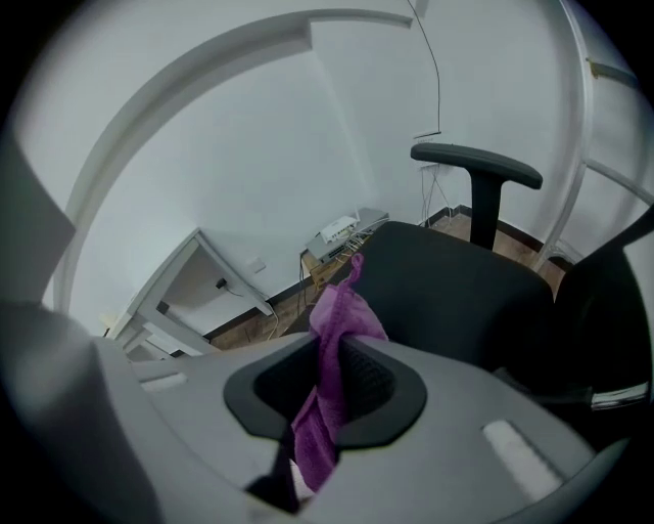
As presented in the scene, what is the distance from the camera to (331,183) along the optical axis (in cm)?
78.1

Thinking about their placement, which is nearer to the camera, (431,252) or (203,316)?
(431,252)

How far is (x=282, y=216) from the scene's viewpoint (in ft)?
2.58

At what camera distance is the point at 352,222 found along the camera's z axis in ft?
2.40

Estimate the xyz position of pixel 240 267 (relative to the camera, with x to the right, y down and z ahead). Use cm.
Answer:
(-54.2, 5.7, 84.7)

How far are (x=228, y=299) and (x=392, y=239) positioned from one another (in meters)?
1.07

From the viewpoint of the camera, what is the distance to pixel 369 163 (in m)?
0.75

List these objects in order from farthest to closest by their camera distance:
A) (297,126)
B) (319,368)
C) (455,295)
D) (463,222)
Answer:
(463,222) > (297,126) > (455,295) > (319,368)

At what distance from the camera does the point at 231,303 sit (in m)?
0.94

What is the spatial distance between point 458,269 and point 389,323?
0.16 metres

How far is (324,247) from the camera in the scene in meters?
0.72

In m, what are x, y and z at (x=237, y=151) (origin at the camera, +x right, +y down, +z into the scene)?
(-0.422, -0.482, 0.551)

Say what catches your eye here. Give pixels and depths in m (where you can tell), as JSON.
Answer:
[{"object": "chair seat", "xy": [450, 287], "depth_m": 0.217}, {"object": "cloth", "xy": [342, 313]}]

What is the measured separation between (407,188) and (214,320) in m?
1.65

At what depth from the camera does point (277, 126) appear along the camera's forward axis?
0.55 metres

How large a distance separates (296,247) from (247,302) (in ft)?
1.77

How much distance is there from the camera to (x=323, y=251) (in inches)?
27.79

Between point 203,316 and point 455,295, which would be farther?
point 203,316
